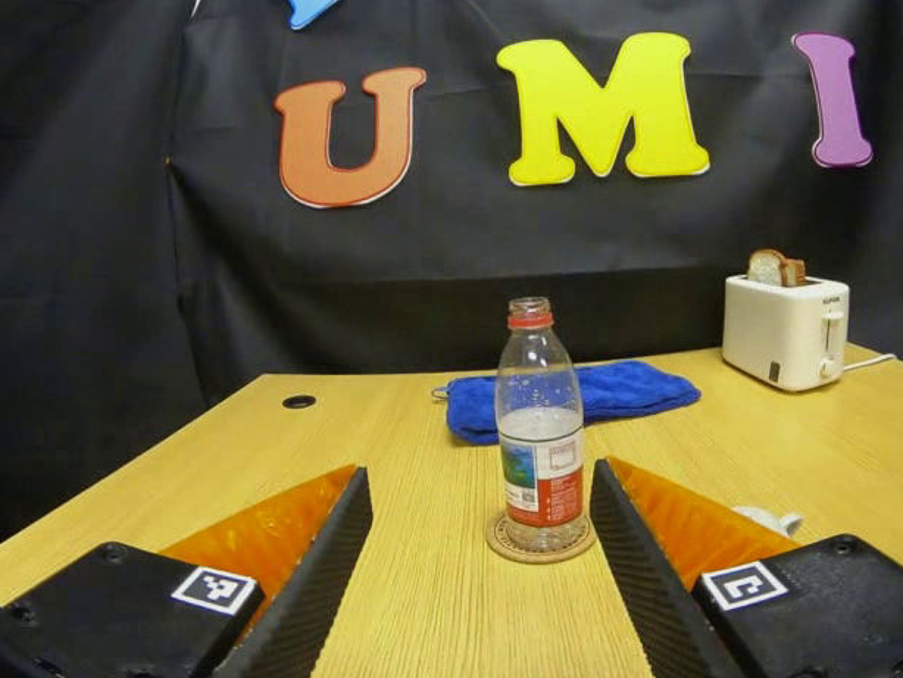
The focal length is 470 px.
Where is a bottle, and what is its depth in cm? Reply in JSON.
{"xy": [540, 396], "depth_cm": 28.3}
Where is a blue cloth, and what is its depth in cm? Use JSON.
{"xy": [631, 389], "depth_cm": 57.6}
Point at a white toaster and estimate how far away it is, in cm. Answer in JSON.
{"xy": [781, 337], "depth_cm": 54.1}
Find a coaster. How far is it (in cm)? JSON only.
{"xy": [508, 550], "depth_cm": 29.8}
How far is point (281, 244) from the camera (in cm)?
76.1
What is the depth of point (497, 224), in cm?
75.4
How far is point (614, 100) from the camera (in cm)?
71.4
